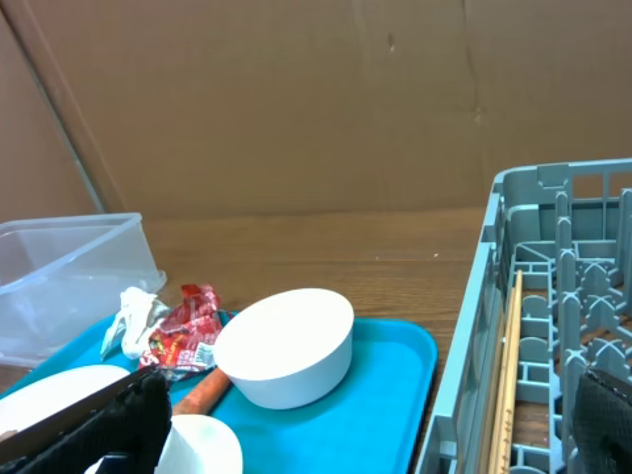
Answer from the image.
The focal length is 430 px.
What's the distance from my viewpoint to the white bowl located at (282, 349)? -> 15.4 inches
Check whether the white bowl located at (282, 349) measures more than 3.1 inches from side to side. -> yes
